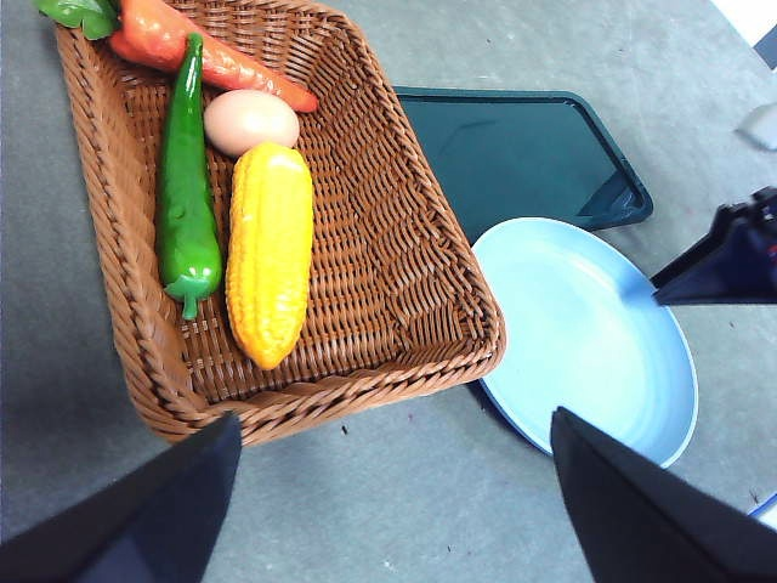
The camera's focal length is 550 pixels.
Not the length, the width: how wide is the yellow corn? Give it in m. 0.043 metres
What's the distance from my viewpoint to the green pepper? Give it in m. 0.289 metres
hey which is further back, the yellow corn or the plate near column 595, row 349 The plate
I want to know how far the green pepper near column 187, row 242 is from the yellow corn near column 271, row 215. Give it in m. 0.045 metres
